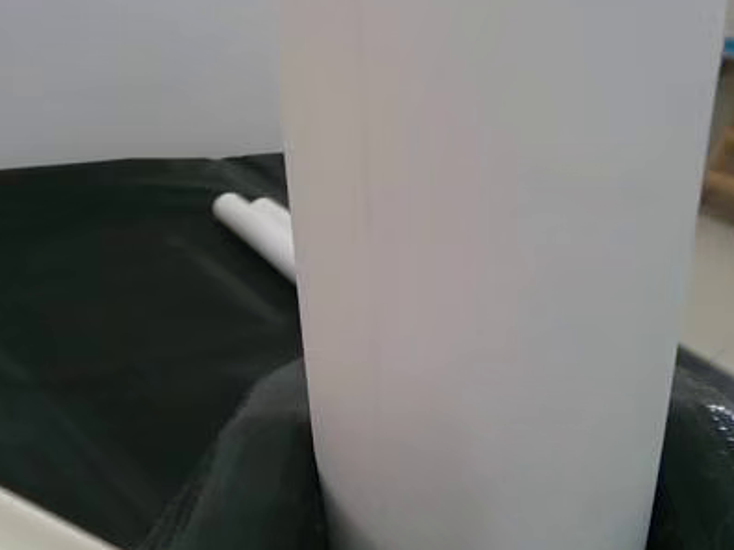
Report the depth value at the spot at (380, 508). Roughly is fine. The spot at (380, 508) sits about 6 centimetres away.
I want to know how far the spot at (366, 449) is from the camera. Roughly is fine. 6 centimetres from the camera.
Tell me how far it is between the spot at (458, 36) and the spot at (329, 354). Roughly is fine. 3 centimetres
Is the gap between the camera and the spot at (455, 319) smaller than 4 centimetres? No
